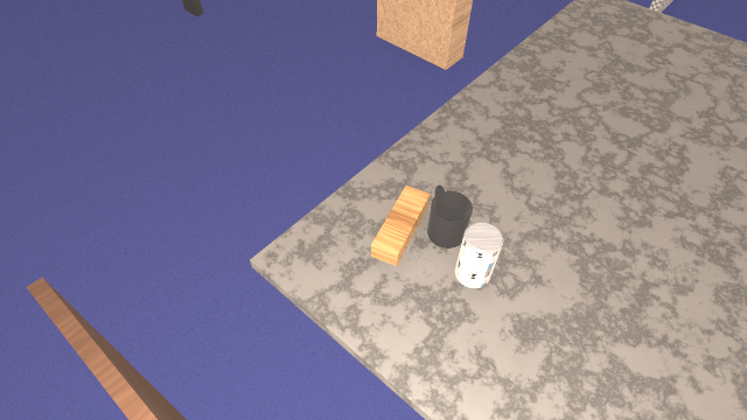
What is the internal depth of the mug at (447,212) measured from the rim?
About 8 centimetres

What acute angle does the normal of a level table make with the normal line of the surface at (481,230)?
About 1 degree

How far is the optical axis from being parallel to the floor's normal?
About 39 degrees

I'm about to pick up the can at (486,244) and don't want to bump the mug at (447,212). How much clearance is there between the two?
About 3 centimetres

